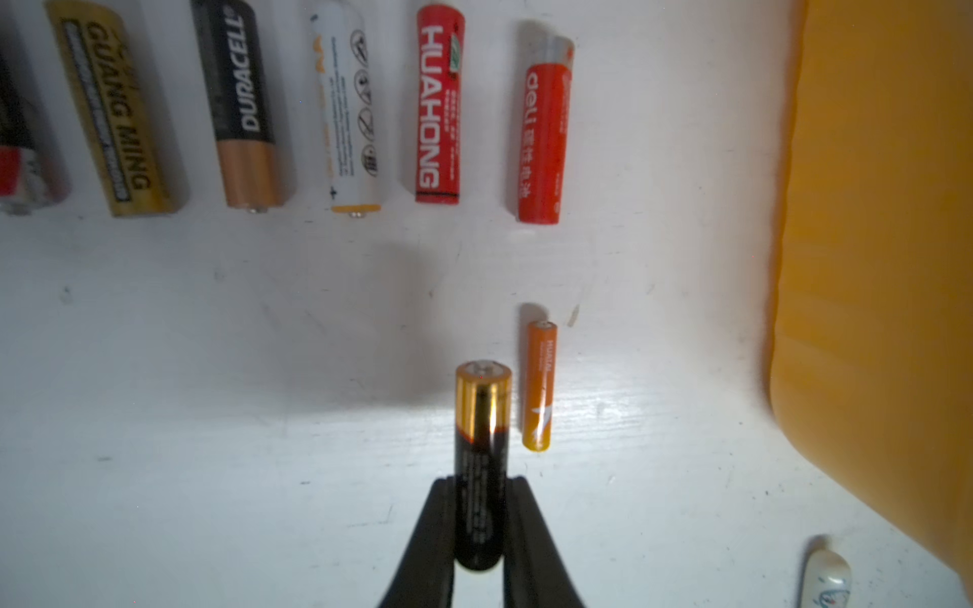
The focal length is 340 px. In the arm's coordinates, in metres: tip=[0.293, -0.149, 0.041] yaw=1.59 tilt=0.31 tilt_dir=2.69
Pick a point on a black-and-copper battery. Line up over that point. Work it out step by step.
Black-and-copper battery: pixel (481, 376)
Where the gripper would land: (482, 491)
Error right in the picture ≈ -0.001 m
Error up in the picture ≈ 0.036 m
Picture right, in the arm's axes = (cos(yaw), sin(yaw)) = (cos(1.59), sin(1.59)) = (-0.019, 1.000)
Picture up, in the arm's axes = (-sin(yaw), cos(yaw)) = (-1.000, -0.019)
Move = error right * picture right + error up * picture up = -0.001 * (-0.019, 1.000) + 0.036 * (-1.000, -0.019) = (-0.036, -0.002) m
Goal = tip + move = (0.293, -0.149) + (-0.036, -0.002) = (0.257, -0.151) m
Length of the move = sqrt((-0.036)^2 + (-0.002)^2) = 0.036 m
Already lined up (within 0.02 m)? 0.036 >= 0.02, so no
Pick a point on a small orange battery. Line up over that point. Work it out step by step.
Small orange battery: pixel (542, 330)
Where the gripper would land: (482, 491)
Error right in the picture ≈ 0.024 m
Error up in the picture ≈ 0.037 m
Picture right, in the arm's axes = (cos(yaw), sin(yaw)) = (cos(1.59), sin(1.59)) = (-0.019, 1.000)
Picture up, in the arm's axes = (-sin(yaw), cos(yaw)) = (-1.000, -0.019)
Move = error right * picture right + error up * picture up = 0.024 * (-0.019, 1.000) + 0.037 * (-1.000, -0.019) = (-0.037, 0.023) m
Goal = tip + move = (0.293, -0.149) + (-0.037, 0.023) = (0.256, -0.126) m
Length of the move = sqrt((-0.037)^2 + 0.023^2) = 0.044 m
Already lined up (within 0.02 m)? 0.044 >= 0.02, so no
